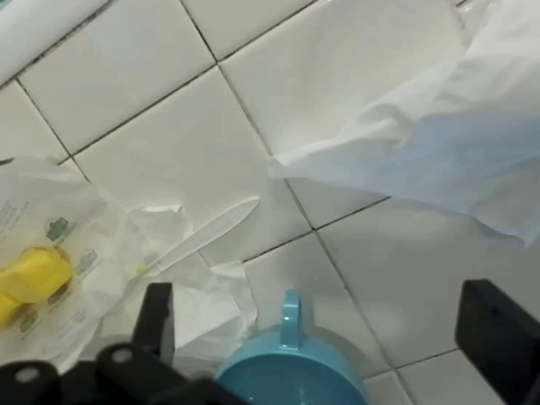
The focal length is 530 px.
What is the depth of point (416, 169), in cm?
27.5
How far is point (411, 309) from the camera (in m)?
0.324
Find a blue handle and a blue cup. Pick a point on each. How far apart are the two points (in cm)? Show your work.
Blue handle: pixel (291, 312), depth ≈ 29.9 cm
Blue cup: pixel (285, 372), depth ≈ 30.9 cm
Gap across the image ≈ 3.7 cm
Depth gap = 30.9 − 29.9 = 1.0 cm
Total distance = √(gap across the image² + depth gap²) = √(3.7² + 1.0²) = 3.8 cm
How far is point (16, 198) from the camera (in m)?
0.332
